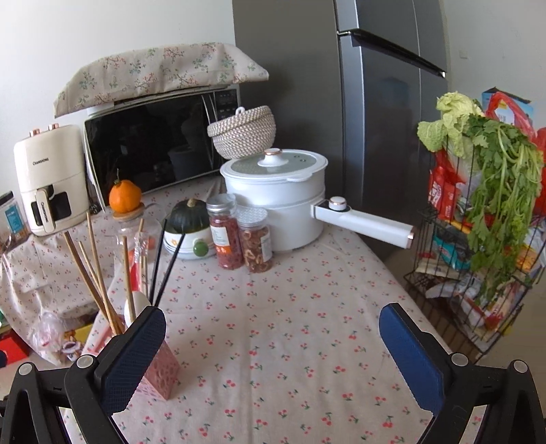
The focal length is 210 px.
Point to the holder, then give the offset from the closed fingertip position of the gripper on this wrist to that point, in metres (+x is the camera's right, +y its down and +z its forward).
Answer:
(160, 371), offset (-0.150, 0.149, 0.138)

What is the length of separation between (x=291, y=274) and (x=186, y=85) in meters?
0.556

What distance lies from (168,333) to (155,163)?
46.5cm

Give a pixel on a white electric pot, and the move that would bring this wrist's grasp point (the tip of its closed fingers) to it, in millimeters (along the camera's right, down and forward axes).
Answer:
(276, 205), offset (5, -84, 360)

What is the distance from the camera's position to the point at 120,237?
508mm

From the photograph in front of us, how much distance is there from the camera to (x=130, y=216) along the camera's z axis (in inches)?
19.92

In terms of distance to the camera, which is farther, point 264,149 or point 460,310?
point 264,149

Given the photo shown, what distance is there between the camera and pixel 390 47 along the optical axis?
1.935ft

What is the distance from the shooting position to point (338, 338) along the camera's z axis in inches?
13.88

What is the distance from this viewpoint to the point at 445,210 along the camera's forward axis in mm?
423

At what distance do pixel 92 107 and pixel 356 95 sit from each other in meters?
0.693

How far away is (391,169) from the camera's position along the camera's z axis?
0.782m

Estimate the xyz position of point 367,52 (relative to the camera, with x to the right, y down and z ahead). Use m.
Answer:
(0.250, -0.475, 0.516)

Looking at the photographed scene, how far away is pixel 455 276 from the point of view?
435 millimetres

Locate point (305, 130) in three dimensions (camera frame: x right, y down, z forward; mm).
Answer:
(105, -326, 777)

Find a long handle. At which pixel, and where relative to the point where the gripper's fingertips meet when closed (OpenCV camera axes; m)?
[365,222], offset (0.171, -0.050, 0.321)

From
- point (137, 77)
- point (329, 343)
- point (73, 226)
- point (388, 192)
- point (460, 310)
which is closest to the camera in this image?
point (329, 343)

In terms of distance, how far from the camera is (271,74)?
79.2cm

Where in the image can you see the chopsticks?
(99, 274)

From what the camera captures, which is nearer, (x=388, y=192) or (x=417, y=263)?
(x=417, y=263)

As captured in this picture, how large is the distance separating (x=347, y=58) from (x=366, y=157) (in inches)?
11.36
